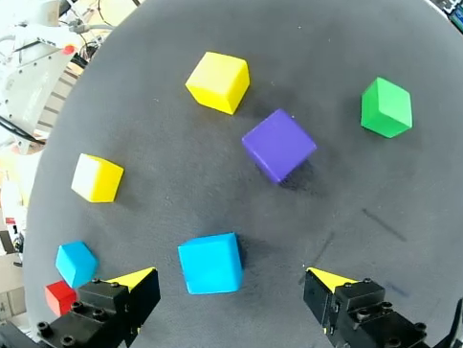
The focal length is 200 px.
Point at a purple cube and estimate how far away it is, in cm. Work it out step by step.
Pixel: (277, 145)
Endpoints: (258, 124), (298, 166)
Size in the image = √((298 - 258)² + (166 - 124)²) = 58 px
Physical size ≈ 3.0 cm
Depth = focal length · physical size / size in the image = 200 · 3.0 / 58 = 10.3 cm
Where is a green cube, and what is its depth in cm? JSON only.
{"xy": [386, 106], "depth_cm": 9.4}
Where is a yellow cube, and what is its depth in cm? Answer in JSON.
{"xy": [217, 81], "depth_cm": 10.7}
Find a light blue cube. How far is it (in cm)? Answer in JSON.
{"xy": [210, 262], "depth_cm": 10.7}
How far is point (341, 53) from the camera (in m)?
0.123
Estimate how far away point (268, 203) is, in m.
0.132
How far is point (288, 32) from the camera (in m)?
0.129
